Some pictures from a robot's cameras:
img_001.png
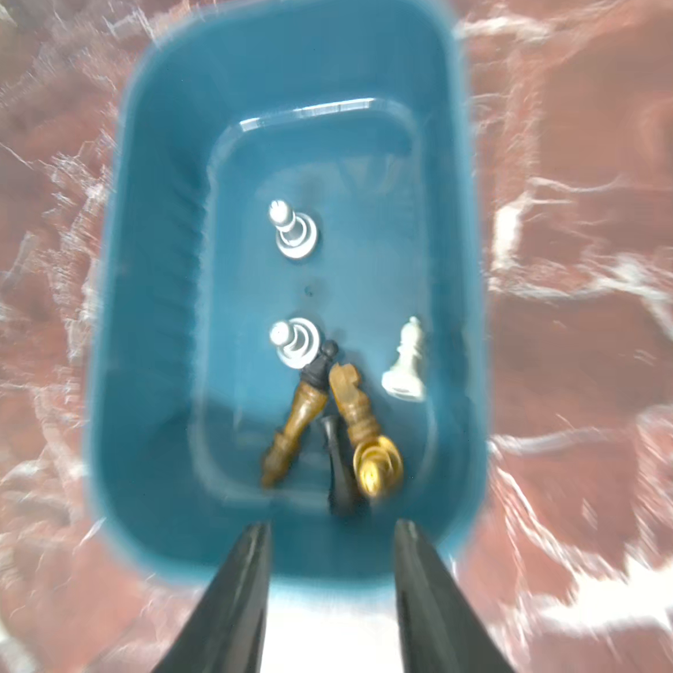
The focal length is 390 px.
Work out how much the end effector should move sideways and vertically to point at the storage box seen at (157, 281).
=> 94 millimetres to the left / 13 millimetres up
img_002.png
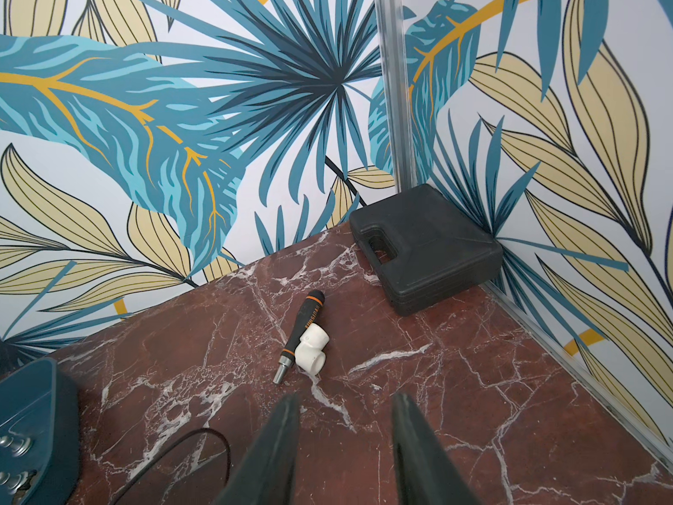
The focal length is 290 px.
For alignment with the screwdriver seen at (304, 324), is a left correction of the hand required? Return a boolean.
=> True
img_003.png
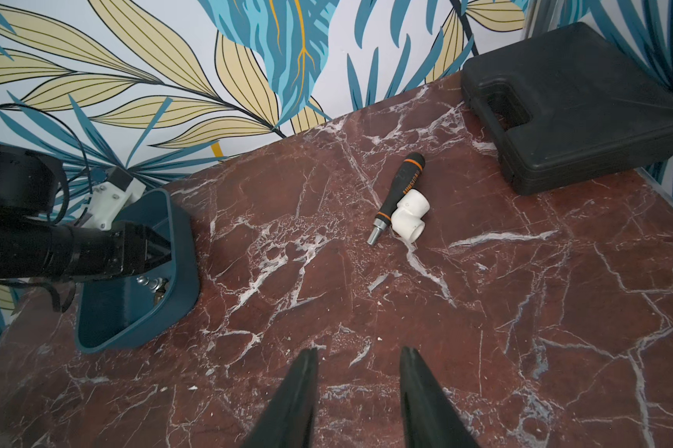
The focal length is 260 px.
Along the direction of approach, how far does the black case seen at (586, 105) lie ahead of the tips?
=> 288 millimetres
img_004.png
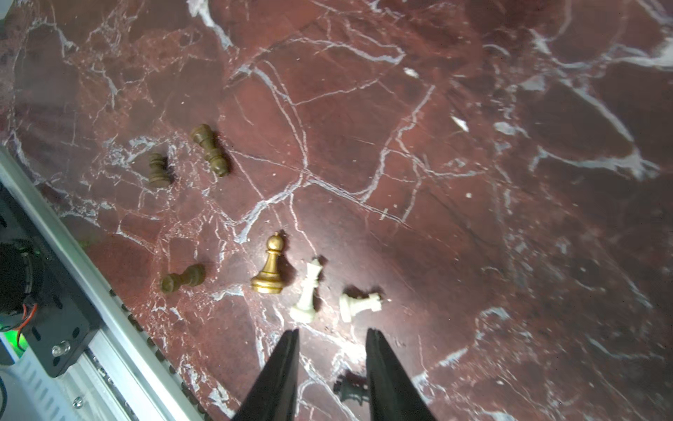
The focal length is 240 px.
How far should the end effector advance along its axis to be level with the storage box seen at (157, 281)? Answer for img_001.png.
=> 133 millimetres
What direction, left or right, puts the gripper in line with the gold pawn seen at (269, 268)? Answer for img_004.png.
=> Left
